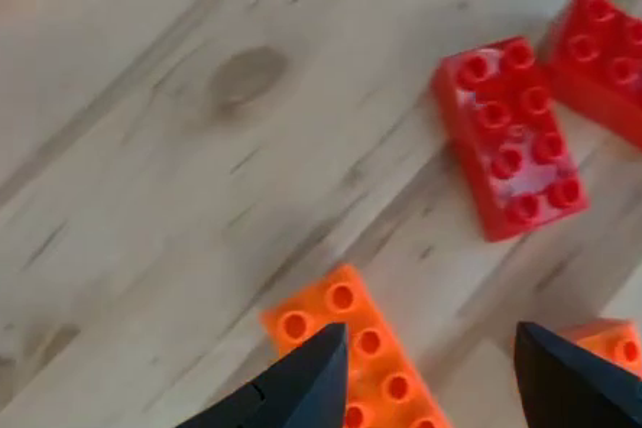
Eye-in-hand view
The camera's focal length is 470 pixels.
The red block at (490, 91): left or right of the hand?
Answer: right
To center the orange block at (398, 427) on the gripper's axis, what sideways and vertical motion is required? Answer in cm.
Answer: left 0.8 cm, then down 4.1 cm
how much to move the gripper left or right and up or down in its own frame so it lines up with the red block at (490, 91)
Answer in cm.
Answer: right 2.2 cm, then up 5.4 cm
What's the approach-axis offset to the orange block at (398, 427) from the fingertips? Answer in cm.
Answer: about 2.0 cm
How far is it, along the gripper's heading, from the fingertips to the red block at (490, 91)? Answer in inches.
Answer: about 2.7 in
